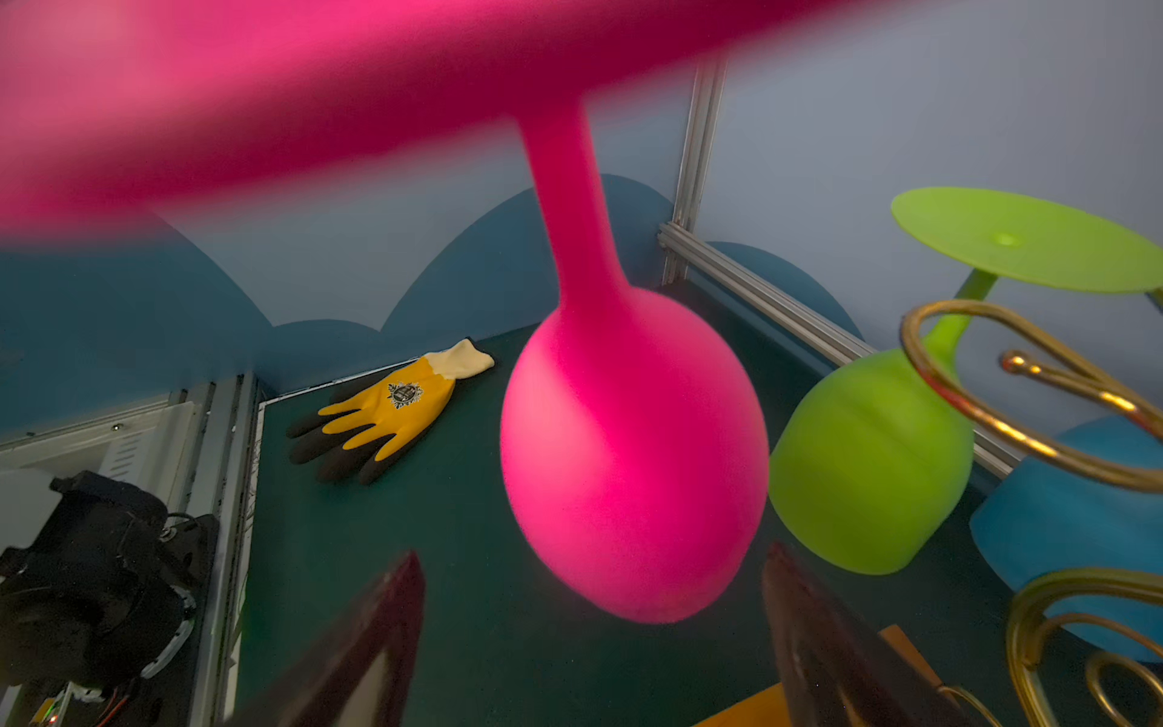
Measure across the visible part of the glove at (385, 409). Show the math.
True size ~ 23.4 cm
Edges: (323, 460), (470, 341)
Apparent size = sqrt((470 - 323)**2 + (460 - 341)**2) = 189 px
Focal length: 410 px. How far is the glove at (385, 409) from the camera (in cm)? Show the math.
Depth = focal length * true size / apparent size = 410 * 23.4 / 189 = 50.8 cm
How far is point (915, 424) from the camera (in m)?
0.192
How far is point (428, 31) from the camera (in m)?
0.046
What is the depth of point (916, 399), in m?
0.193
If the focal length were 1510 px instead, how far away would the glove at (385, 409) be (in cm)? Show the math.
Depth = focal length * true size / apparent size = 1510 * 23.4 / 189 = 187.0 cm
